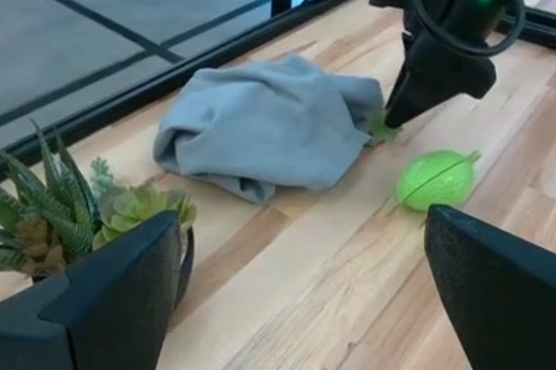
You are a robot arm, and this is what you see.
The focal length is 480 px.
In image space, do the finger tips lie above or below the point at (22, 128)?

below

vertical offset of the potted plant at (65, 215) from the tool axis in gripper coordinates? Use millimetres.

down by 78

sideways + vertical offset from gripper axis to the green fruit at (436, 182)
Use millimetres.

right by 135 / down by 106

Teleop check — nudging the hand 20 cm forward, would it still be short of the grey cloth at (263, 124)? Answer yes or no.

yes

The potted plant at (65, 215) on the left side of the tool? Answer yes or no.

yes

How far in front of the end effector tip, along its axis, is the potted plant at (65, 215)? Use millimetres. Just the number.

151

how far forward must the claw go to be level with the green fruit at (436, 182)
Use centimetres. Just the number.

25.9

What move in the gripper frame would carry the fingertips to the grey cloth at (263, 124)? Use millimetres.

left by 6 / down by 70 / forward by 307

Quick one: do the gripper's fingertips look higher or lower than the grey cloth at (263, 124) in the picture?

lower

